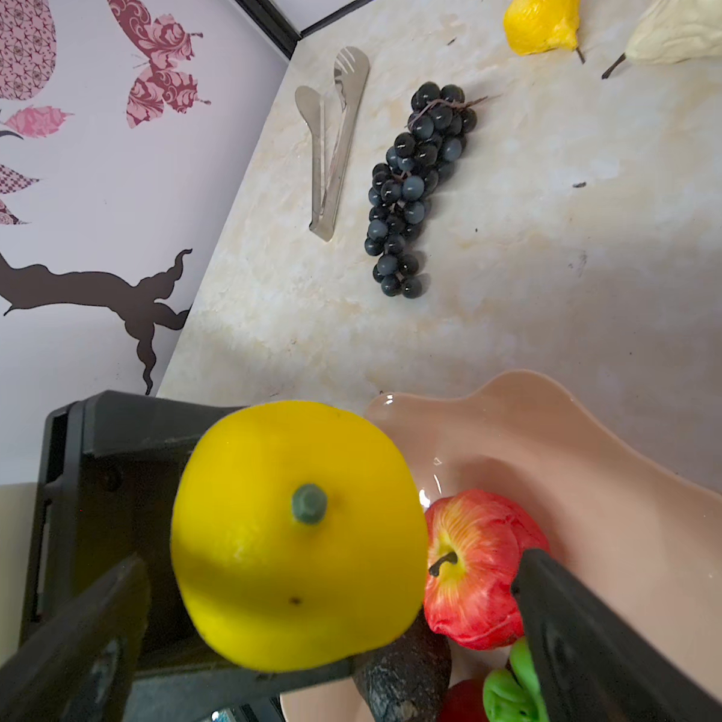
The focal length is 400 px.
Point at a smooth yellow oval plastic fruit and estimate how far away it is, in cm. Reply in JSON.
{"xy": [301, 595], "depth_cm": 8.2}
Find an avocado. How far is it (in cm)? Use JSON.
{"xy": [401, 675], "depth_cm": 19.1}
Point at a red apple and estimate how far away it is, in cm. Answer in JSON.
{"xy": [481, 530], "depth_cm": 19.6}
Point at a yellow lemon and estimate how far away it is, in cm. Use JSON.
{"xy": [537, 26], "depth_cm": 30.9}
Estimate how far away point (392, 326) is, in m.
0.364
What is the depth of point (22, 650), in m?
0.066
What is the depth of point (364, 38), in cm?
55.1
